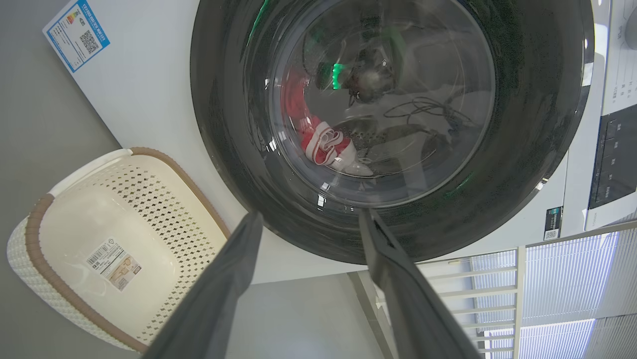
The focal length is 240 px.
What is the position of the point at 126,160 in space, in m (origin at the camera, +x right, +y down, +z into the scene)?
(-0.268, -0.019, 0.335)

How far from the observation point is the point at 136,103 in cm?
37.0

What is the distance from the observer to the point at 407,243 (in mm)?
369

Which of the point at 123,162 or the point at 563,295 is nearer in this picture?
the point at 123,162

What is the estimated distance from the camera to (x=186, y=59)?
32.4 cm

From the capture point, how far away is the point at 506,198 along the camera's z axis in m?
0.31

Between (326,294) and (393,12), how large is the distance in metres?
1.15

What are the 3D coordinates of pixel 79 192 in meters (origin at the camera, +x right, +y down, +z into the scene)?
(-0.359, 0.029, 0.355)

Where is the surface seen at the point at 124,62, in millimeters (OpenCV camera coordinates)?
(-279, -161, 341)

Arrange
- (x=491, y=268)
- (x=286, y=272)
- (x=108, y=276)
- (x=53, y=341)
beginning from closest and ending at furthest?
(x=53, y=341), (x=108, y=276), (x=286, y=272), (x=491, y=268)

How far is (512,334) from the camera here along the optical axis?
1.51 m

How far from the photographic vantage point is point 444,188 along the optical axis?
0.34 m

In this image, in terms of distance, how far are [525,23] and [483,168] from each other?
0.17 m

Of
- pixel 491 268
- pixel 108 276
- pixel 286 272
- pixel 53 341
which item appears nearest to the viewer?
pixel 53 341

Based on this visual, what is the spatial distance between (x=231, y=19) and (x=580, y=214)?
54.6 centimetres

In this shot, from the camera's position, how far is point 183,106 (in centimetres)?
35.9

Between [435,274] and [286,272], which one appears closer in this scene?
[286,272]

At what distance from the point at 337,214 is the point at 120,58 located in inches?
15.48

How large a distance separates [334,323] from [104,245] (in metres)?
1.07

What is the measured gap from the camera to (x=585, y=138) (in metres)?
0.29

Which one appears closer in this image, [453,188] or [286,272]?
[453,188]

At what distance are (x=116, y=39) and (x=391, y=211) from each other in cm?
46.4

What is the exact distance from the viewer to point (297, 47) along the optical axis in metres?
0.32
